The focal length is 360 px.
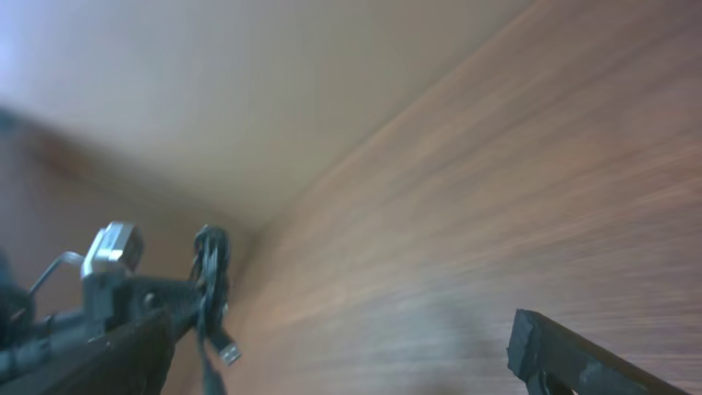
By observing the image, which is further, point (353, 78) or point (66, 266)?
point (66, 266)

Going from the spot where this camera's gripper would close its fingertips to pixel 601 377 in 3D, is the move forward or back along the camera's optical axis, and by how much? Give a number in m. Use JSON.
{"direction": "back", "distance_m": 0.030}

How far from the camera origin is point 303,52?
63.7 cm

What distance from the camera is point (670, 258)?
199 millimetres

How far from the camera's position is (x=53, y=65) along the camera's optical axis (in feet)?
2.57

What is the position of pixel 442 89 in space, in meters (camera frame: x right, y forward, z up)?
(0.153, 0.571, 0.172)

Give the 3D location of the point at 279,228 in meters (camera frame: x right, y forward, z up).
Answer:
(-0.179, 0.935, -0.085)

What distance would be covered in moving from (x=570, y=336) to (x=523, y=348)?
0.058 ft

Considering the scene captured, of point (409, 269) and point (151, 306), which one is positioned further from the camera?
point (409, 269)

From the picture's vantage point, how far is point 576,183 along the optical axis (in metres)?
0.27

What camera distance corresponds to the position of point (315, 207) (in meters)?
0.79

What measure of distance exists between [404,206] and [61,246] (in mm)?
889

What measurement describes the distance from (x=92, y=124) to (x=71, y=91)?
0.10 m

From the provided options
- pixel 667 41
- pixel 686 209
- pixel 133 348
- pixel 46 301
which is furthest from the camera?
pixel 46 301

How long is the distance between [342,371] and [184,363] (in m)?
0.69

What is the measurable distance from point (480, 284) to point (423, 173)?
0.21 m

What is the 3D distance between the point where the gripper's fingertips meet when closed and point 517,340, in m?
0.05

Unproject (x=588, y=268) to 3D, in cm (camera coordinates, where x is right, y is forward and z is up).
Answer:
(15.9, 23.3, -4.8)

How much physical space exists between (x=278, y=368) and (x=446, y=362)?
31.9 cm

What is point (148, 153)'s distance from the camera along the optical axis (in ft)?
3.12

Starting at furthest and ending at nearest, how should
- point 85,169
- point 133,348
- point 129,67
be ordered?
1. point 85,169
2. point 129,67
3. point 133,348

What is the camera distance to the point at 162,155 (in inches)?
37.18

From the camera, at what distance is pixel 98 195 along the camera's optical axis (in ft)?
3.19

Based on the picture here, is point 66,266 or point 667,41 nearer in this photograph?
point 667,41

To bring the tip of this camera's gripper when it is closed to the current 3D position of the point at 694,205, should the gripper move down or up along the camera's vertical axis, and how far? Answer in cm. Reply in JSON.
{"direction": "up", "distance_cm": 3.0}

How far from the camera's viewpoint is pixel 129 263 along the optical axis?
1.132 ft

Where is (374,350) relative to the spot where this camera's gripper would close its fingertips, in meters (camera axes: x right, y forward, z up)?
(0.028, 0.270, -0.123)
